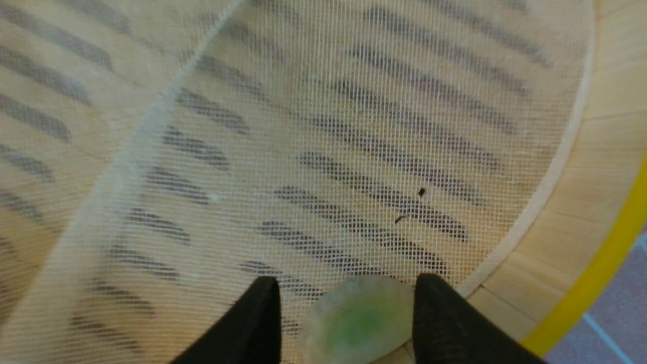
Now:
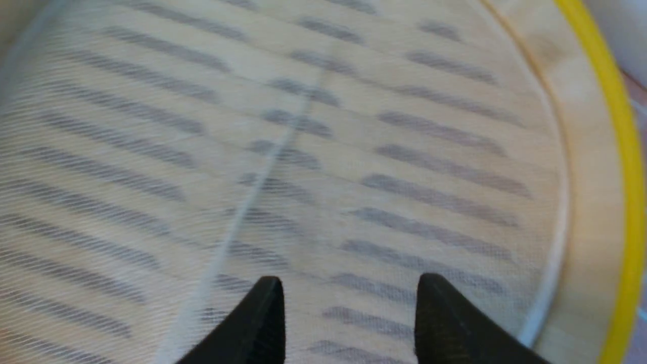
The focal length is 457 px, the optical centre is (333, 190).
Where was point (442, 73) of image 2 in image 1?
out of view
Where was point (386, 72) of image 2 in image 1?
out of view
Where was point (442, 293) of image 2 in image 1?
on the gripper
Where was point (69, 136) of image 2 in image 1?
out of view
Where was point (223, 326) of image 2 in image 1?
on the gripper
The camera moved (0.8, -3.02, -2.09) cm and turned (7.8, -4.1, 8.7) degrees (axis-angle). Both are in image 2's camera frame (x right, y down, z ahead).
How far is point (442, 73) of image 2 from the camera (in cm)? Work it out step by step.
In image 1: out of view, so can't triangulate
Depth by eye ≈ 19.6 cm
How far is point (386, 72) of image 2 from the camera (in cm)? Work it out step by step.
In image 1: out of view, so can't triangulate
Depth by eye ≈ 19.6 cm
